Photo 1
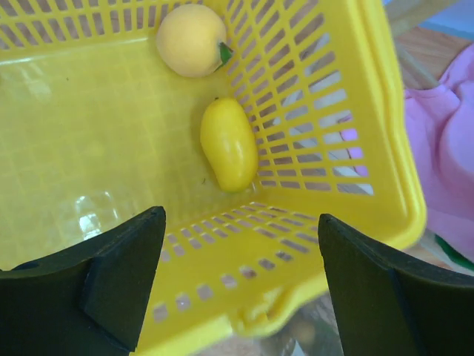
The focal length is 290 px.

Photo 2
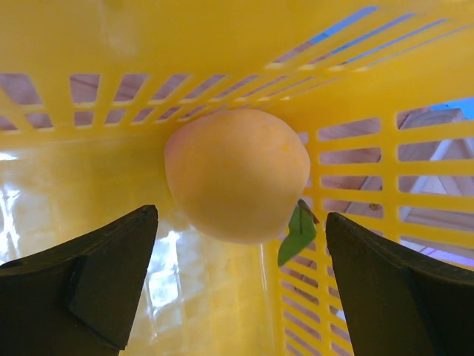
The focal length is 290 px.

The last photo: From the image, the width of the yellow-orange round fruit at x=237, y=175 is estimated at 8.2 cm.
